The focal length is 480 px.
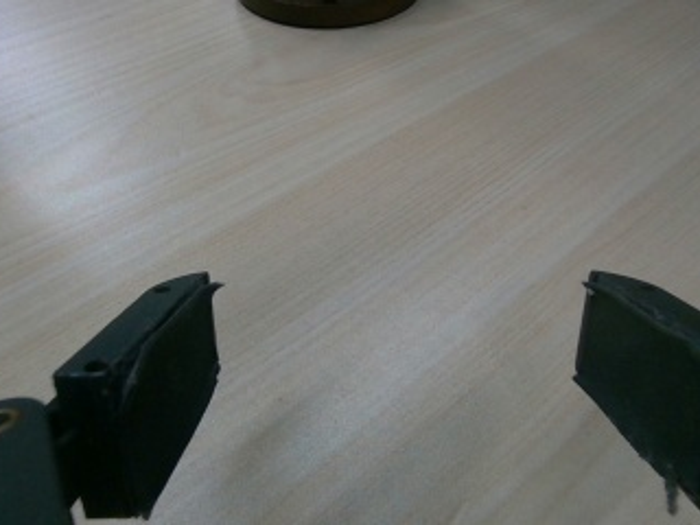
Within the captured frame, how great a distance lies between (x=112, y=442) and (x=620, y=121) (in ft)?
0.696

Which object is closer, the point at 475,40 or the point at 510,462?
the point at 510,462

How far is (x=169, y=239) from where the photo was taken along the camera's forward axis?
15.8 centimetres

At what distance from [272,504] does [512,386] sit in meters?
0.068

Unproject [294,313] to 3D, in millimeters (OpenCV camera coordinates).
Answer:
(-16, 15, 141)

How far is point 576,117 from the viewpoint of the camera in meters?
0.197

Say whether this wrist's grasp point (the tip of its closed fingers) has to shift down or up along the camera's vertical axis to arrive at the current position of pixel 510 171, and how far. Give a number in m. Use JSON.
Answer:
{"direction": "up", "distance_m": 0.042}

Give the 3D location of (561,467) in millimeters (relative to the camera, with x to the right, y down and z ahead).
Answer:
(51, 50, 113)

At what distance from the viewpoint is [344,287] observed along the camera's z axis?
0.479ft

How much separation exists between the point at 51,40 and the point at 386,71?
16.7 cm

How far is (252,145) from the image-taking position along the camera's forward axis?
186 millimetres

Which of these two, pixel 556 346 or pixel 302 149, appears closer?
pixel 556 346

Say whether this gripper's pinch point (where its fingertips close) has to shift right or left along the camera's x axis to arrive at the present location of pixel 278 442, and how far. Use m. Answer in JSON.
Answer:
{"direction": "left", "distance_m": 0.030}

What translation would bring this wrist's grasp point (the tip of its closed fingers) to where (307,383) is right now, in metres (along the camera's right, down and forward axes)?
(-0.024, 0.025, 0.014)

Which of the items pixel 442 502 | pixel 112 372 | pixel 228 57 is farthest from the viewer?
pixel 228 57

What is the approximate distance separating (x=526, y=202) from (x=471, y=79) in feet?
0.253

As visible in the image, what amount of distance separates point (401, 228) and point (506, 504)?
87mm

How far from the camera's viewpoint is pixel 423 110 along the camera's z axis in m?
0.199

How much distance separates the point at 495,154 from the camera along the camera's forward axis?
18.3 cm

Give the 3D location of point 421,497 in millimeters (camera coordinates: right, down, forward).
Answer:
(17, 55, 110)

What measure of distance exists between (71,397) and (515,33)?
251 millimetres

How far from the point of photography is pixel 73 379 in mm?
62

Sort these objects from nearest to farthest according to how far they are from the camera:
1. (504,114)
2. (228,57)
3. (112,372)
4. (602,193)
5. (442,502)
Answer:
(112,372), (442,502), (602,193), (504,114), (228,57)

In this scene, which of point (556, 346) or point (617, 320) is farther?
point (556, 346)

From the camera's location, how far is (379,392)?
0.412 ft

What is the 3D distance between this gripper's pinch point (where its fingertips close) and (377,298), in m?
0.031

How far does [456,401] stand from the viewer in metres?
0.124
